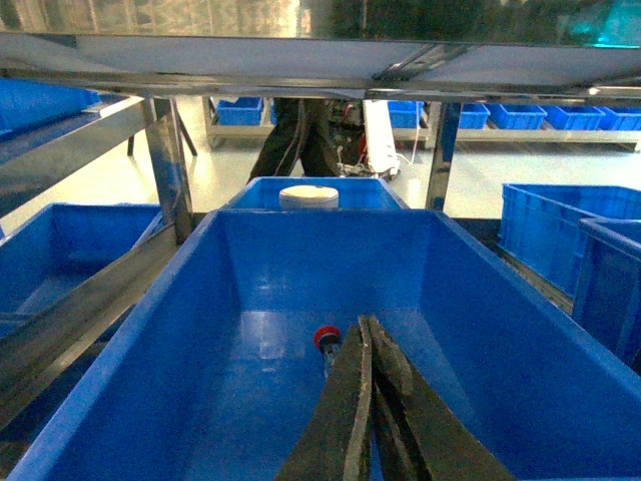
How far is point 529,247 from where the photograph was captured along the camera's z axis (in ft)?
3.00

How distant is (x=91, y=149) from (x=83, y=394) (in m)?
0.58

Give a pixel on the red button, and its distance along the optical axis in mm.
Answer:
[327,337], 535 mm

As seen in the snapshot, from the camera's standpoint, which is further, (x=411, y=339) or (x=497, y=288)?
(x=411, y=339)

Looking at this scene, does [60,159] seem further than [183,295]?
Yes

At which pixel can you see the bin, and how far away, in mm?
(189,276), 433 mm

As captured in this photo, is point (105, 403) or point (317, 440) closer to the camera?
point (317, 440)

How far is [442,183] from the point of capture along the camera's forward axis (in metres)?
0.98

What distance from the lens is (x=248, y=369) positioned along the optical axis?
0.53m

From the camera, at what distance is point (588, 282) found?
616 millimetres

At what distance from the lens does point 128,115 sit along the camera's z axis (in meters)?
0.81

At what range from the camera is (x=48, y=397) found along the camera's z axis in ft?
1.75

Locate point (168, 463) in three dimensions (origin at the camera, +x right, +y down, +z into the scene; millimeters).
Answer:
(-141, 189, 354)

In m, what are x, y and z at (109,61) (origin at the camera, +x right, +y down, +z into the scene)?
(-0.169, -0.146, 0.310)

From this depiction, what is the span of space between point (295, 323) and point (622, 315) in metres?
0.46

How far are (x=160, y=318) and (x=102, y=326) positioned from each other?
356mm

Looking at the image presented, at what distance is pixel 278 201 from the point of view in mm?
1010

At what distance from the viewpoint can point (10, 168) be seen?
50.4 cm

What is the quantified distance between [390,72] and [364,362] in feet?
1.17
